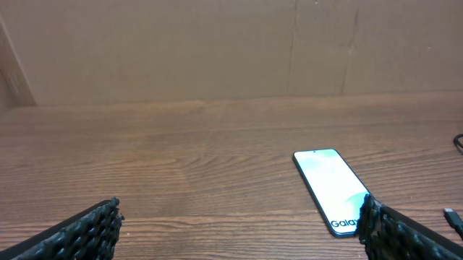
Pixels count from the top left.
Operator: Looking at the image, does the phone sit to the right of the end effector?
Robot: Yes.
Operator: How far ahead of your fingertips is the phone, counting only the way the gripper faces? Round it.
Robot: Around 0.18 m.
